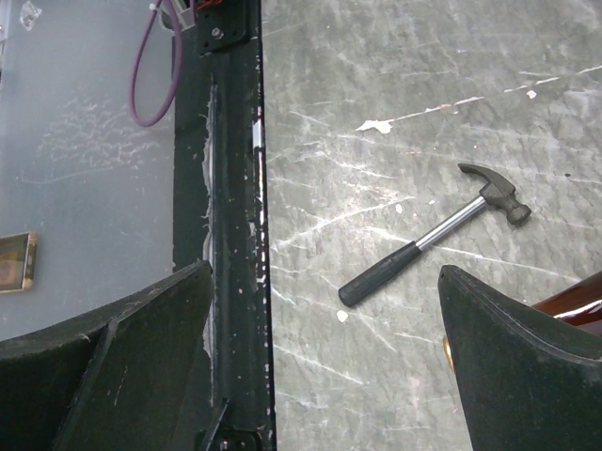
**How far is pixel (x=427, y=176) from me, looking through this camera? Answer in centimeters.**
By my estimate, pixel (x=427, y=176) is 34.5cm from the camera.

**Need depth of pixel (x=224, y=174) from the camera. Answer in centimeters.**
From the lens, pixel (x=224, y=174) is about 45.0cm away.

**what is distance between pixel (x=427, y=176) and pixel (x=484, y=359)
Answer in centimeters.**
Straight-line distance, pixel (x=427, y=176) to pixel (x=484, y=359): 26.7cm.

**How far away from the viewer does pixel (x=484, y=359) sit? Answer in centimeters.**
Seen from the camera, pixel (x=484, y=359) lies at a depth of 9.7cm.

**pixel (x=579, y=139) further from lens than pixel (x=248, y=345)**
nope

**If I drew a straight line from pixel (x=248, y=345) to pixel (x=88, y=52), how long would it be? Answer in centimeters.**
The Euclidean distance from pixel (x=248, y=345) to pixel (x=88, y=52) measures 49.9cm.

